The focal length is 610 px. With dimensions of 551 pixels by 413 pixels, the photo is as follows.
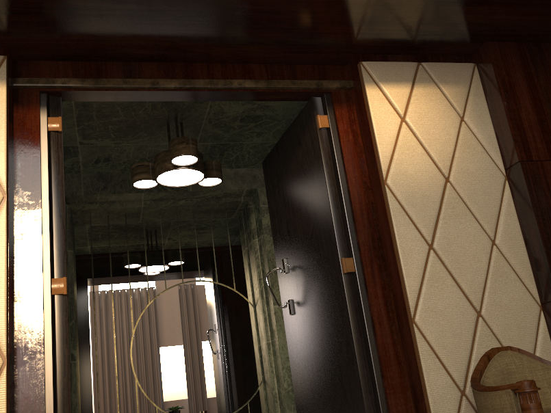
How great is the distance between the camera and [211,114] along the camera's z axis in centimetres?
339

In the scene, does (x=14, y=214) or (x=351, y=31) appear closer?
(x=14, y=214)

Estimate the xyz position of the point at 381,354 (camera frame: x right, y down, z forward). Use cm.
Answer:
(43, 60, 246)

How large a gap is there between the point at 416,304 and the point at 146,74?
149 cm

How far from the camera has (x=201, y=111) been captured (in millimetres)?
3339

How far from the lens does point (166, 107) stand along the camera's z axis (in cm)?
324

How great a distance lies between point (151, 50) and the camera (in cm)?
256

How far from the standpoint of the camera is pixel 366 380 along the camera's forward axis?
2.46m

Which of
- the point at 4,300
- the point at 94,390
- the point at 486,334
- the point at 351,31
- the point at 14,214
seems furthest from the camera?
the point at 94,390

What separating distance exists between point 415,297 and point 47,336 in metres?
1.42

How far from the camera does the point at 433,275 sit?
8.17ft

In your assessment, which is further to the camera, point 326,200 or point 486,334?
point 326,200

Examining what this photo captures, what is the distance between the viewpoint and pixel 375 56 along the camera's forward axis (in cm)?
284

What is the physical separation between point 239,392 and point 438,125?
2.25 m

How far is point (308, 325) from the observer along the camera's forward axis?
2928mm

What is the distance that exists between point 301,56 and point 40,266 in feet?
4.75

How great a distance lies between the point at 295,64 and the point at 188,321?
2.02 meters

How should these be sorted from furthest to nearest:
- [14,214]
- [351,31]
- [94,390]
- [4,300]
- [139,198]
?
[139,198], [94,390], [351,31], [14,214], [4,300]

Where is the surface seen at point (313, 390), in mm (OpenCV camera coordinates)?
(179, 878, 2889)

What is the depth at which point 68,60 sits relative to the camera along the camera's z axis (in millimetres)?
2536

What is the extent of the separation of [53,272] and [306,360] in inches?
51.2

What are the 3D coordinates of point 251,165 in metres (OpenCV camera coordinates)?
(-0.17, -0.28, 4.19)

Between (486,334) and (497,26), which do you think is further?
(497,26)
